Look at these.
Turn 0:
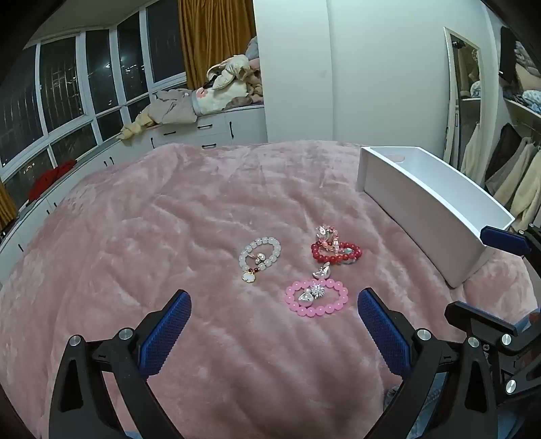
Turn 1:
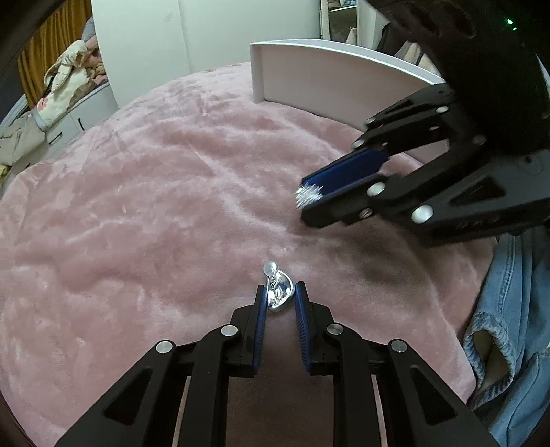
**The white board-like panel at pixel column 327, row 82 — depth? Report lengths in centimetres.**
19.4

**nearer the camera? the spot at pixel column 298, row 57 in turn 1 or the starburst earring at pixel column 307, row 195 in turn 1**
starburst earring at pixel column 307, row 195 in turn 1

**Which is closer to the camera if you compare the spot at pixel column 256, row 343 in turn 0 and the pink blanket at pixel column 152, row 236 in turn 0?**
spot at pixel column 256, row 343 in turn 0

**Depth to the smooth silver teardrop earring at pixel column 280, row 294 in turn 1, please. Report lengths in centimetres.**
12.4

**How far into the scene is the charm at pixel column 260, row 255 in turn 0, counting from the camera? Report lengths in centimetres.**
30.9

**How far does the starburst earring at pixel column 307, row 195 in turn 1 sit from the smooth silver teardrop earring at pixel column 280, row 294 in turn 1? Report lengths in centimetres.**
6.3

